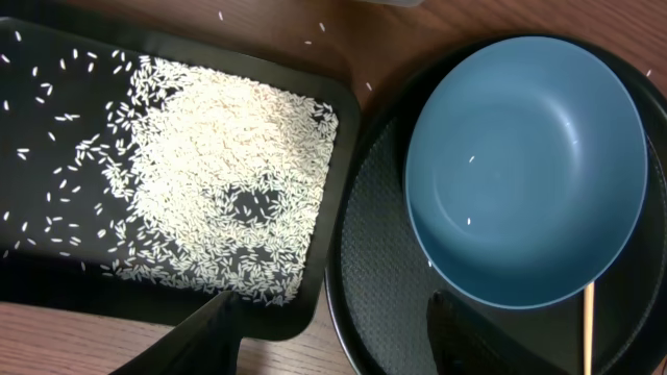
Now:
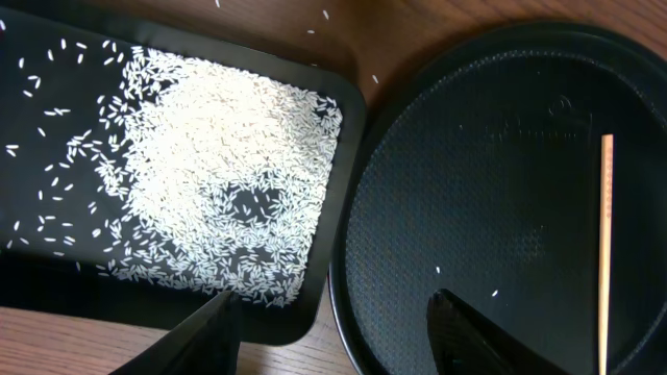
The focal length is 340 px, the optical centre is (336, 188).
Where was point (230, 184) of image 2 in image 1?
[232, 186]
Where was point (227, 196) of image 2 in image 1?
[228, 197]
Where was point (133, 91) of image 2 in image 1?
[140, 97]
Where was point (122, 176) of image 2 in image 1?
[128, 178]
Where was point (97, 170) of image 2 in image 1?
[104, 172]
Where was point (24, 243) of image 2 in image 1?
[31, 243]
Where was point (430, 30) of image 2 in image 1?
[420, 41]
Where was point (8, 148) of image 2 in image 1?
[19, 152]
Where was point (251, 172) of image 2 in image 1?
[252, 174]
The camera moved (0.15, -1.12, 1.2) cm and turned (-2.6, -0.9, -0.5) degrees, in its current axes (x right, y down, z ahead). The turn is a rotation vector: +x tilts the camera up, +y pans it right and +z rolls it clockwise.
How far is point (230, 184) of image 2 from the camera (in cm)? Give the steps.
Match in image 1: (232, 186)
Lens distortion: small
Corrected for the turn = (232, 186) rotated by (2.6, 0.9, 0.5) degrees = (238, 170)
Disparity in y = 170 - 184 = -14 px
Pixels from centre = 170 - 188 = -18 px
Depth = (focal length * move down - pixels from centre * move ahead) / disparity = (340 * (-1.12) - (-18) * 1.2) / (-14) = (-380.8 - (-21.6)) / (-14) = -359.2 / (-14) = 25.7 cm
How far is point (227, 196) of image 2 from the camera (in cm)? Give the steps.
Match in image 1: (228, 197)
Lens distortion: small
Corrected for the turn = (228, 197) rotated by (2.6, 0.9, 0.5) degrees = (234, 181)
Disparity in y = 181 - 196 = -15 px
Pixels from centre = 181 - 188 = -7 px
Depth = (focal length * move down - pixels from centre * move ahead) / disparity = (340 * (-1.12) - (-7) * 1.2) / (-15) = (-380.8 - (-8.4)) / (-15) = -372.4 / (-15) = 24.8 cm
